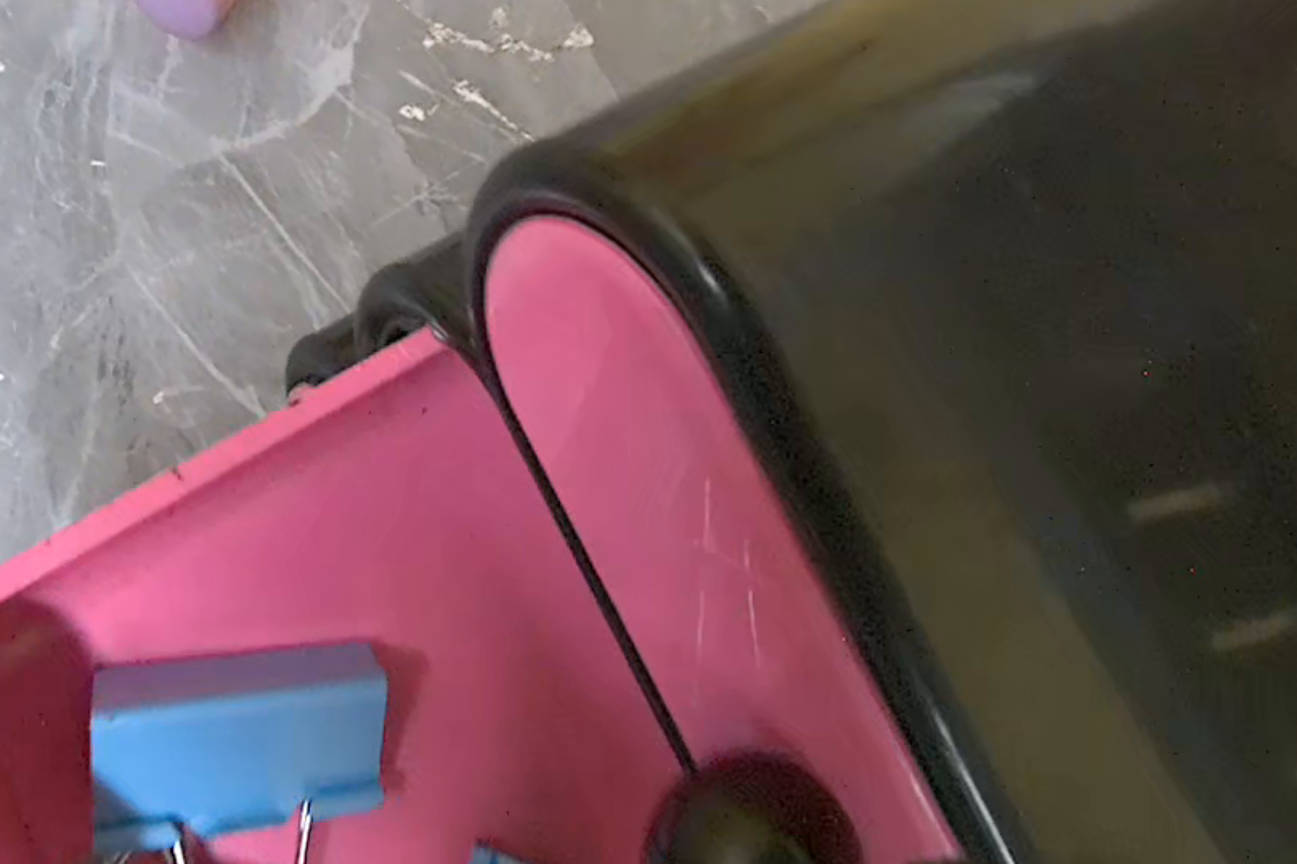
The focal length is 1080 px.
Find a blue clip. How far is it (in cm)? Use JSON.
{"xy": [222, 741], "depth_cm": 18.8}
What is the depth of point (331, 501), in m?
0.213
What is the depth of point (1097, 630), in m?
0.148
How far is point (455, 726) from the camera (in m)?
0.215
